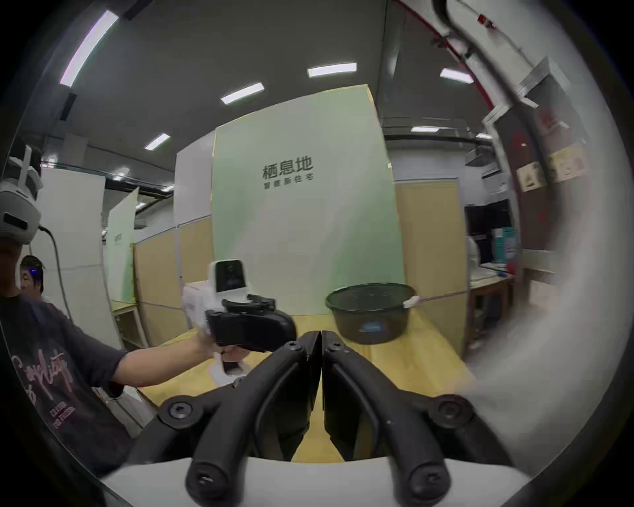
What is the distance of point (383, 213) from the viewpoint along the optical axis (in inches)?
34.97

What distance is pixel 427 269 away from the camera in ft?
2.808

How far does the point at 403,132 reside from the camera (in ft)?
12.643

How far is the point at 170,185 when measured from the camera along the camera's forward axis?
525.6 centimetres

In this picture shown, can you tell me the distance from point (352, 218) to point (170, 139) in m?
6.211

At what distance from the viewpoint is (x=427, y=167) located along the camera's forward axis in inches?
156.95

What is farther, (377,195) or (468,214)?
(468,214)

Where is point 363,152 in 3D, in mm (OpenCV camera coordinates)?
(252, -549, 897)

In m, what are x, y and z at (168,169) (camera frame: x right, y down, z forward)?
(-5.416, -3.081, 4.928)

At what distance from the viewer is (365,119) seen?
87.8cm

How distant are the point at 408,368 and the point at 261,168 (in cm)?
121.0

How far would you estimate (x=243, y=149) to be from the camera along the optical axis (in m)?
1.066

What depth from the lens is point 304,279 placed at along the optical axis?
0.996 m

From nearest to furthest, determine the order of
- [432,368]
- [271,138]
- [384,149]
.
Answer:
1. [432,368]
2. [384,149]
3. [271,138]

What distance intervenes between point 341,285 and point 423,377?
0.623 meters

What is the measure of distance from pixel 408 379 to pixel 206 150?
1763 mm

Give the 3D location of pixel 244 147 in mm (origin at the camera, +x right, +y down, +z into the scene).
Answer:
(-485, -710, 1064)

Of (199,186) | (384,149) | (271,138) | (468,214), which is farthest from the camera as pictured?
(468,214)

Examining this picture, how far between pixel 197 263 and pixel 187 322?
54.2 centimetres

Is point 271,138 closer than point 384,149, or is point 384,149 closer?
point 384,149

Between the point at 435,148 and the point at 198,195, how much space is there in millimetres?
5511

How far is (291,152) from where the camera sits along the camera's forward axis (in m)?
0.993
